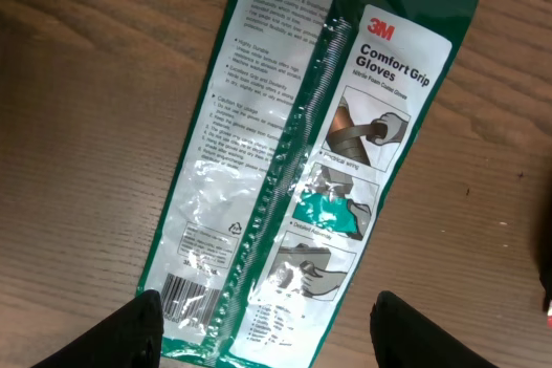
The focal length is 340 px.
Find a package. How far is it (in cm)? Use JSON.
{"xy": [328, 69], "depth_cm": 19.6}
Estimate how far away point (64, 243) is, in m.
0.225
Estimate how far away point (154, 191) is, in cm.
22.1
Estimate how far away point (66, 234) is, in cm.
22.4
